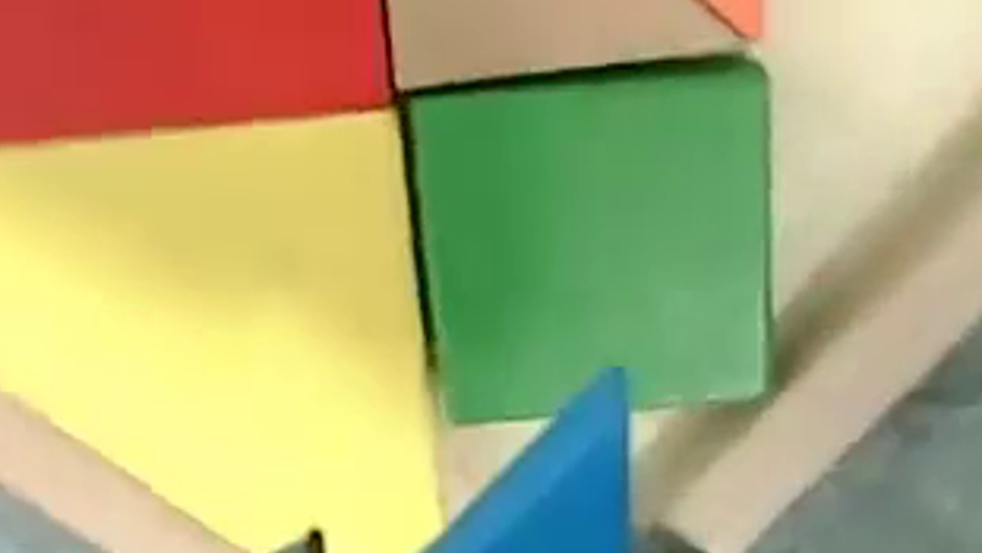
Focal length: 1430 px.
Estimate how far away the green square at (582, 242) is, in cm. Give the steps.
Physical span ≈ 3.4 cm
Opposite edges: (417, 256), (773, 226)
Span in pixels = √((773 - 417)² + (256 - 226)²) = 357 px
Distance from the camera = focal length · physical span / span in pixels = 1430 · 3.4 / 357 = 13.6 cm
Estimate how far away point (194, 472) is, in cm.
14.6
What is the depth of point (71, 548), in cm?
17.0
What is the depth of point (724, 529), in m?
0.153
